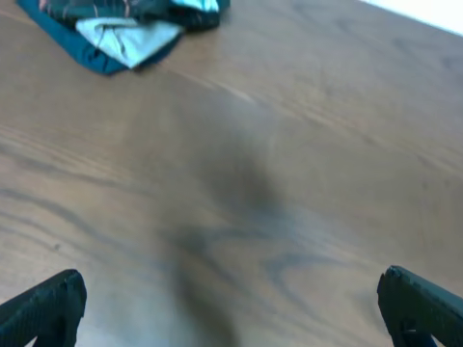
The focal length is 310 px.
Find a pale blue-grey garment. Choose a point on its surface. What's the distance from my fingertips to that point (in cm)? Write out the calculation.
Where the fingertips would meet: pixel (230, 285), depth ~ 9.5 cm
Pale blue-grey garment: pixel (130, 40), depth ~ 39.0 cm
Ahead = object depth - fingertip depth = 39.0 - 9.5 = 29.5 cm
Right of the fingertips ~ -12.8 cm
Down from the fingertips ~ -20.2 cm
Distance = sqrt(ahead**2 + right**2 + down**2) = sqrt(29.5**2 + (-12.8)**2 + (-20.2)**2) = 38.0 cm
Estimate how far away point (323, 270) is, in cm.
35.3
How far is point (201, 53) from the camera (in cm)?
47.9
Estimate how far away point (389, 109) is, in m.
0.48
